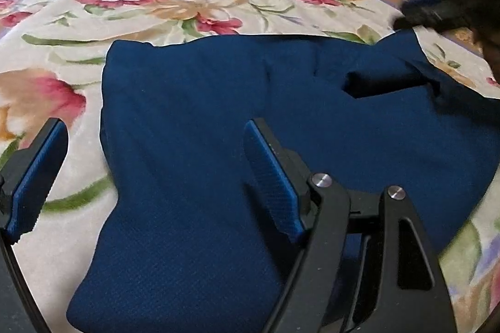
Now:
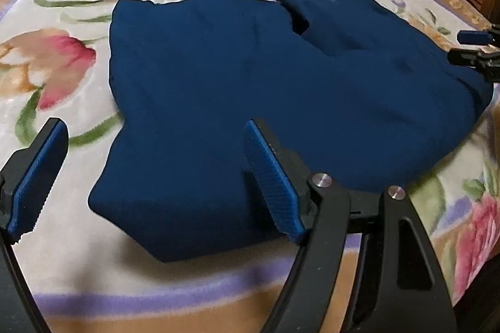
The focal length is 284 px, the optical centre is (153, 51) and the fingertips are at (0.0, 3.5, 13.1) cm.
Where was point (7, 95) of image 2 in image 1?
out of view
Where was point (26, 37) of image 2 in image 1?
[10, 76]
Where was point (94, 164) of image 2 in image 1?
[81, 235]
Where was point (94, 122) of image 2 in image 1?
[81, 183]
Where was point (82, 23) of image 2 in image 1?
[73, 64]
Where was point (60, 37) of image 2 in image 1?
[47, 80]
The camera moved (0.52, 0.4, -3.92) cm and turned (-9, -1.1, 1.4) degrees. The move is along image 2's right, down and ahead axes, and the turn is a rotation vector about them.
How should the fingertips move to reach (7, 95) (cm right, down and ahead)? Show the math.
Same point in image 1: out of view, so can't triangulate
Estimated depth ≈ 24.7 cm
Right of the camera ≈ -14.1 cm
Down from the camera ≈ 4.3 cm
From the fingertips = (right, down, depth) − fingertips = (-14.1, 4.3, 24.7) − (0.0, 3.5, 13.1) = (-14.1, 0.8, 11.6) cm
Would the fingertips close on that exact spot? no
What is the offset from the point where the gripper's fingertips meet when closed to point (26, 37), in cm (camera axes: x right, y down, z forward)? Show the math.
Same point in image 1: (10, 76)
Lens distortion: too large to triangulate
Estimated depth ≈ 33.4 cm
Right of the camera ≈ -16.0 cm
Down from the camera ≈ -1.8 cm
From the fingertips = (right, down, depth) − fingertips = (-16.0, -1.8, 33.4) − (0.0, 3.5, 13.1) = (-16.0, -5.3, 20.3) cm
Would the fingertips close on that exact spot? no
